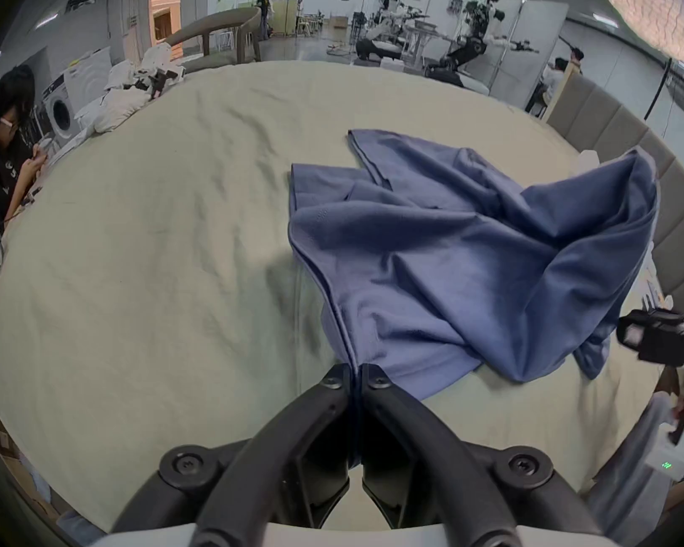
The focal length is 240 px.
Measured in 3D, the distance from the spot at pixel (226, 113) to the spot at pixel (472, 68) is 4225 millimeters.
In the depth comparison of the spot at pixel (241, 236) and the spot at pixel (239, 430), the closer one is the spot at pixel (239, 430).
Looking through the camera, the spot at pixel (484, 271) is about 197 millimeters away.
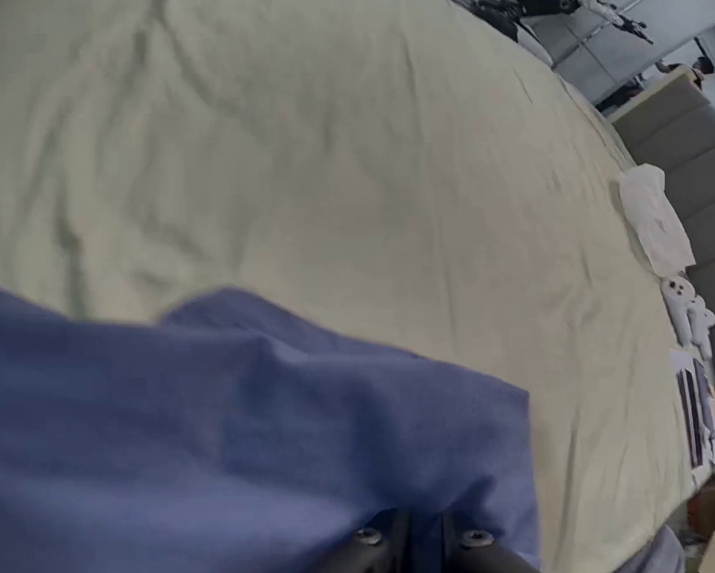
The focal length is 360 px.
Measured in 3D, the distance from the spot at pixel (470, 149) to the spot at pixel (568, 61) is 3478 millimeters.
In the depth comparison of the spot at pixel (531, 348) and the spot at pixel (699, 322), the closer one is the spot at pixel (531, 348).
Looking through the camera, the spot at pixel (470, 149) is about 331 millimeters away.
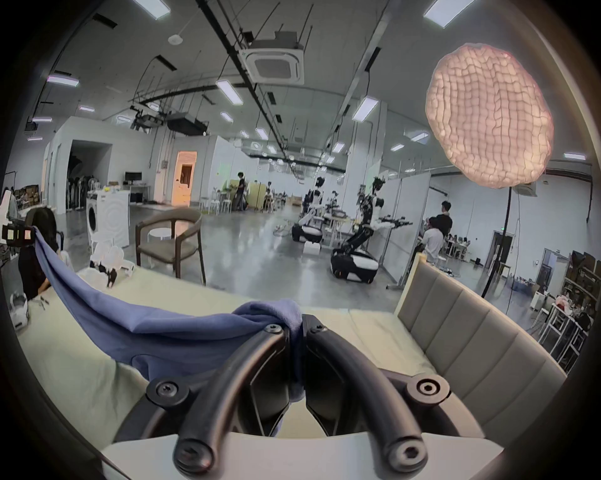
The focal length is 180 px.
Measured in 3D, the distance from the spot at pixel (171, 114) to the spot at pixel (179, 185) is 2912 millimeters.
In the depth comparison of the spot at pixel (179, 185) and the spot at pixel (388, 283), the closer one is the spot at pixel (388, 283).
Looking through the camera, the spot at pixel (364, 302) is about 1918 millimeters away.
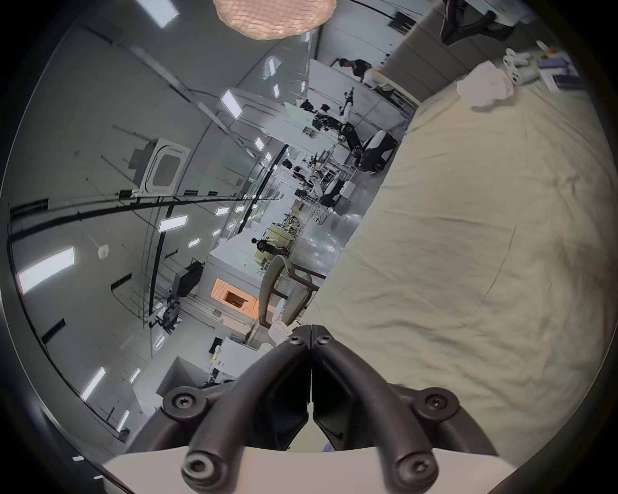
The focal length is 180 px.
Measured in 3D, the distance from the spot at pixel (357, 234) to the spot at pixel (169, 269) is 7540 millimeters.
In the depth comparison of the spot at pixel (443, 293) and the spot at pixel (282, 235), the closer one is the spot at pixel (443, 293).
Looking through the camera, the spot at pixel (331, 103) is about 2808 millimeters away.
